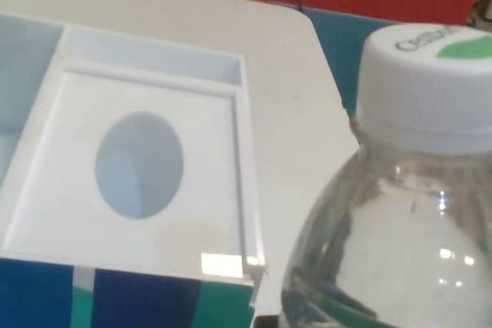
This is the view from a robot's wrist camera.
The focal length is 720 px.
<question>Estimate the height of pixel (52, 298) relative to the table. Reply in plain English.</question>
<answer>Pixel (52, 298) is 5.4 centimetres above the table.</answer>
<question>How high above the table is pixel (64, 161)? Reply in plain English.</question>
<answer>Measured up from the table, pixel (64, 161) is at 7.3 centimetres.</answer>
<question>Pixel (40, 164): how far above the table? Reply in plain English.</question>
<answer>Pixel (40, 164) is 7.3 centimetres above the table.</answer>
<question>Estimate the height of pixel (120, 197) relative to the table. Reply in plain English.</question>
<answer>Measured up from the table, pixel (120, 197) is at 6.7 centimetres.</answer>
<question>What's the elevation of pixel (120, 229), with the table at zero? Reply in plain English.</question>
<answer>Measured up from the table, pixel (120, 229) is at 7.3 centimetres.</answer>
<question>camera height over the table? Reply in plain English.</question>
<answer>The lens's height over the table is 26.3 centimetres.</answer>
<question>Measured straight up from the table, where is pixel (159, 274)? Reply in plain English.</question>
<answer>Pixel (159, 274) is 7.4 centimetres above the table.</answer>
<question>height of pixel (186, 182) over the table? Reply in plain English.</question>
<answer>Relative to the table, the height of pixel (186, 182) is 7.3 centimetres.</answer>
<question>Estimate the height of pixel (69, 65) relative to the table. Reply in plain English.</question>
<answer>Measured up from the table, pixel (69, 65) is at 7.6 centimetres.</answer>
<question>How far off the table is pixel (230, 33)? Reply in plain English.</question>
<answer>Relative to the table, the height of pixel (230, 33) is 0.0 centimetres.</answer>
